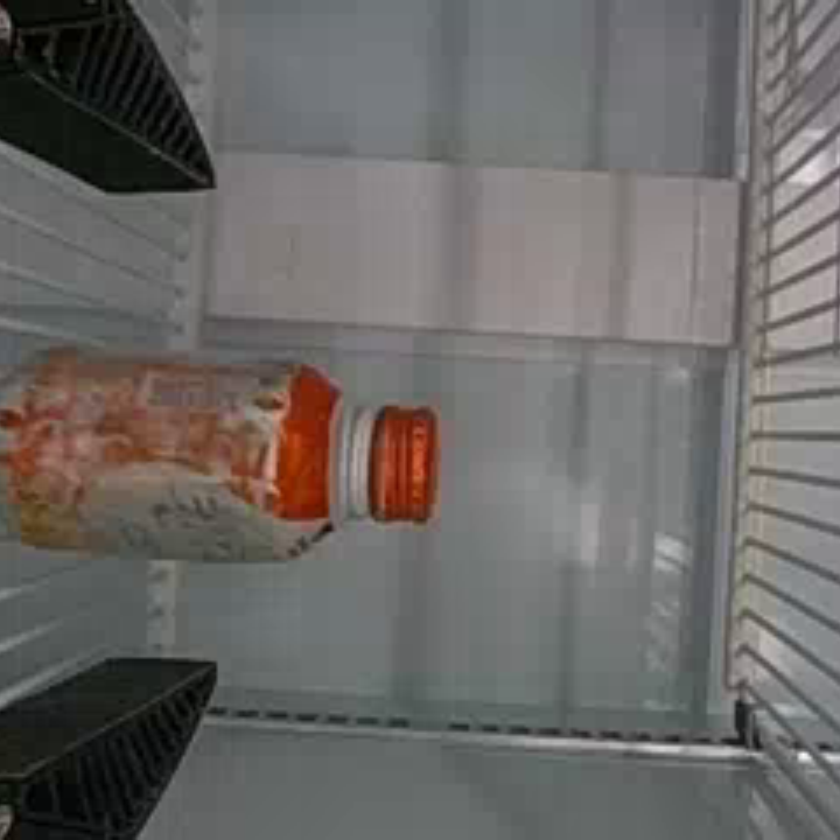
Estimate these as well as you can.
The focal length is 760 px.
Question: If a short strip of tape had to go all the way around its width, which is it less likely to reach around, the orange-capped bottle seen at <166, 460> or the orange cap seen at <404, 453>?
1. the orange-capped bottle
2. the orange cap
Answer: 1.

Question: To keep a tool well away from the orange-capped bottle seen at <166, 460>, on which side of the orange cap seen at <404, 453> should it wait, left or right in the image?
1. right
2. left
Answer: 1.

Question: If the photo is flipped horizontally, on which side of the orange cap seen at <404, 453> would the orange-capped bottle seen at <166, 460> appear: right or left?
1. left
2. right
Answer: 2.

